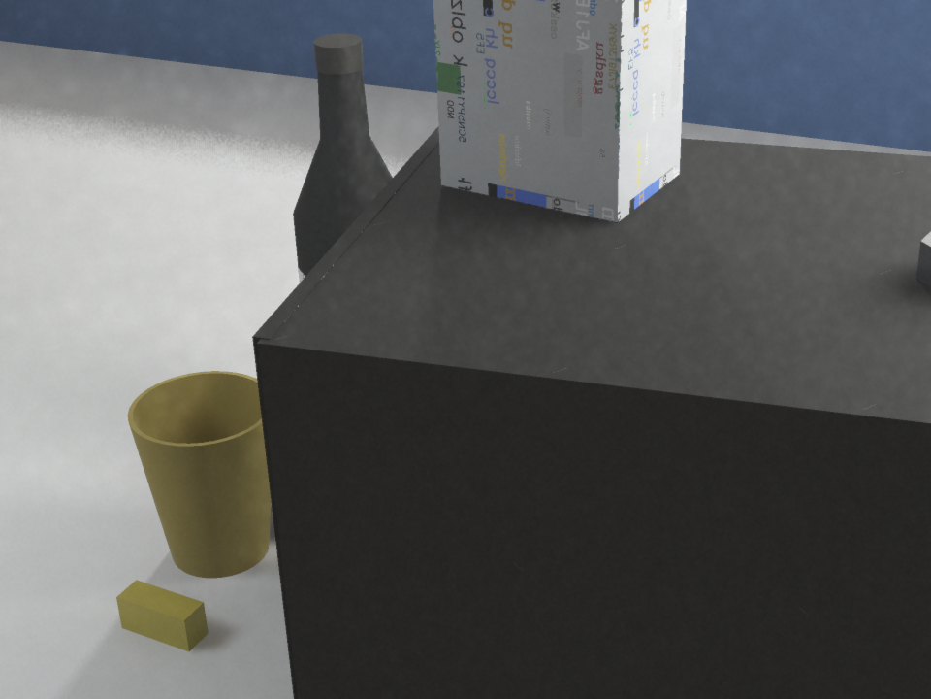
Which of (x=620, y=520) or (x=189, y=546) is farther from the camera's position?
(x=189, y=546)

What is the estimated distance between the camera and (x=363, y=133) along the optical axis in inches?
37.37

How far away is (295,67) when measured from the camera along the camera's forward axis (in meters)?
1.82

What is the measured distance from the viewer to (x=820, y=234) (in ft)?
2.12

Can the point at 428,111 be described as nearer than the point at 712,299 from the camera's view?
No

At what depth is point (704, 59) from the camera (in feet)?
5.24

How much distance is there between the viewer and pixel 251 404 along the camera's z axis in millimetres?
956

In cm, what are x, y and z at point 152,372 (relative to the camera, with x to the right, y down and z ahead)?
(-24.9, 1.8, 118.3)

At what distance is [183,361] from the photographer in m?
1.20

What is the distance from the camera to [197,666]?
871 mm

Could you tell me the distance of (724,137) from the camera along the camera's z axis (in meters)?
1.60

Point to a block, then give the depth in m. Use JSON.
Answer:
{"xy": [162, 615], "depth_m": 0.879}

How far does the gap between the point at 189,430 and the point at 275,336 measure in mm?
408

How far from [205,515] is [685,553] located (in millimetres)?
428

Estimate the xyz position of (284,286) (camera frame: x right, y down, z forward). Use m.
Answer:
(-0.159, -0.055, 1.311)

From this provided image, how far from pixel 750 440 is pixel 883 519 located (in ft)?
0.18

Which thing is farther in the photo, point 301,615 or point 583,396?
point 301,615

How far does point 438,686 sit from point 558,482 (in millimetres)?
124
